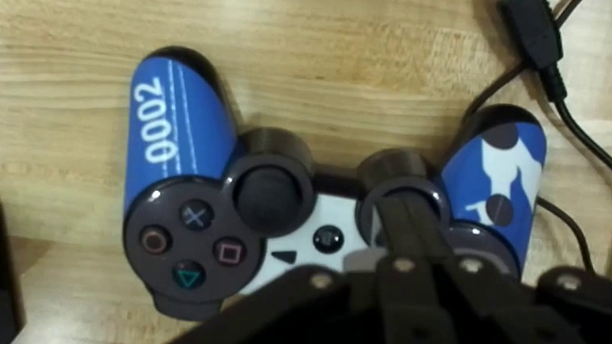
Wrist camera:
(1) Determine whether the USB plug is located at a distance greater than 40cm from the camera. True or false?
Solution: False.
